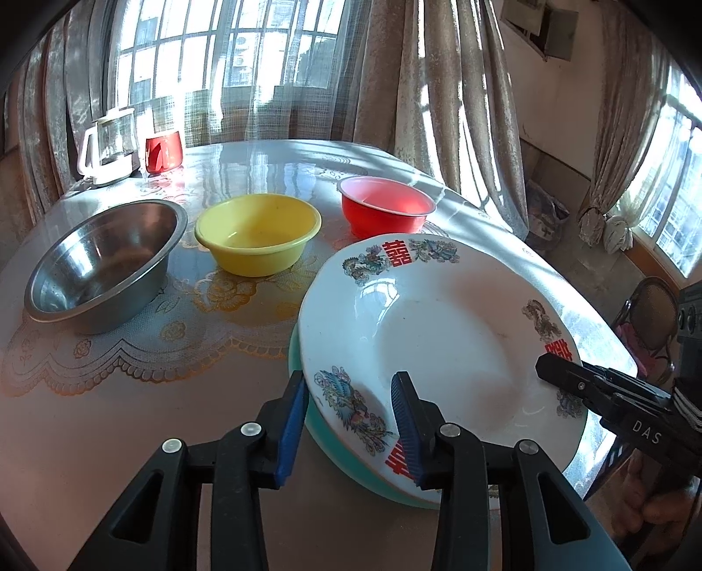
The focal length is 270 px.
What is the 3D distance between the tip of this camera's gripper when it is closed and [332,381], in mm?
13

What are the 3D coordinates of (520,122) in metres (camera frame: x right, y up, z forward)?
(1.237, 1.331, 1.304)

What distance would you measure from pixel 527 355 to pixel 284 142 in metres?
0.783

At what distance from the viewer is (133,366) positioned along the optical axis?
14.3 cm

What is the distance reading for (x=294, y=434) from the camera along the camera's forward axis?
0.282 feet

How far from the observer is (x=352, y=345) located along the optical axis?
15.1cm

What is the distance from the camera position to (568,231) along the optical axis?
56.88 inches

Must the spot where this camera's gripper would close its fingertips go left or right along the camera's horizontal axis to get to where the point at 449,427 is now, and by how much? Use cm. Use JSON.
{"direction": "right", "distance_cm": 3.3}

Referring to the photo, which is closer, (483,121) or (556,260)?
(483,121)

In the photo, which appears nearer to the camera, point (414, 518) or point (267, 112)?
point (414, 518)

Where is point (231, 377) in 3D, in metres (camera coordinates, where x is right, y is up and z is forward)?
(-0.075, -0.045, 0.158)

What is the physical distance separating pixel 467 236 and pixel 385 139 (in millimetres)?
778

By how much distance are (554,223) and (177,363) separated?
2.196 metres

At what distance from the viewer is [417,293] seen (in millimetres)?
202

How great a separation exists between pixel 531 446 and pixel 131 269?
326 millimetres

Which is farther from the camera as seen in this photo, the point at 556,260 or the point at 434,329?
the point at 556,260

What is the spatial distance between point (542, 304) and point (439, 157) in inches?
36.03

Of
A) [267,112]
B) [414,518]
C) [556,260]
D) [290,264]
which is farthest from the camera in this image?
[556,260]

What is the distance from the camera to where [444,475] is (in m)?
0.063

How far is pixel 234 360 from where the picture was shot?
0.550ft

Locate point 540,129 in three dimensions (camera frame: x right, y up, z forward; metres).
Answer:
(1.452, 1.342, 1.315)

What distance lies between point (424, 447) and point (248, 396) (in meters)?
0.117

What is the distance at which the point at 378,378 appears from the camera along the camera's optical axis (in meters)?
0.149

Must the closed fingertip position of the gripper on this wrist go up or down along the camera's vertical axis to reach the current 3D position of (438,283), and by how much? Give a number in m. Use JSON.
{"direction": "up", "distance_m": 0.053}

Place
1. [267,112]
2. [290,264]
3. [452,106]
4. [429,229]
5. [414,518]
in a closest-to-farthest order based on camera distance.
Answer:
[414,518] → [290,264] → [429,229] → [452,106] → [267,112]

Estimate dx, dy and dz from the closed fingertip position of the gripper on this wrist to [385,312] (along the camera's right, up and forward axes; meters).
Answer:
(0.026, 0.030, 0.056)

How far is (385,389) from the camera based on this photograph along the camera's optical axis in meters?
0.145
